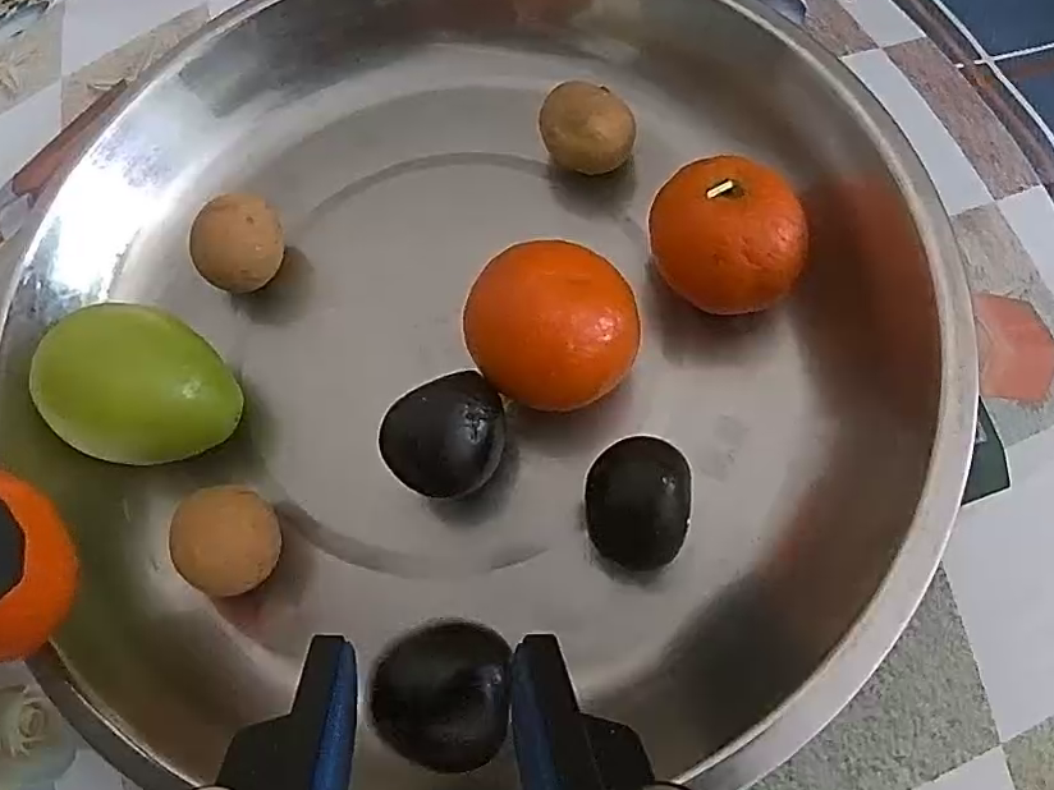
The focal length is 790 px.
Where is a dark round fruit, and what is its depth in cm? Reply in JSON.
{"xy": [638, 482], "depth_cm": 14.7}
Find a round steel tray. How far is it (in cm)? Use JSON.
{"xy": [369, 95], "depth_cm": 21.6}
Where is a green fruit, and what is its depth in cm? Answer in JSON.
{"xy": [127, 384], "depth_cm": 17.1}
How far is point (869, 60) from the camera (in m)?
0.188
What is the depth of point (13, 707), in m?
0.187
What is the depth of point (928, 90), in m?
0.180
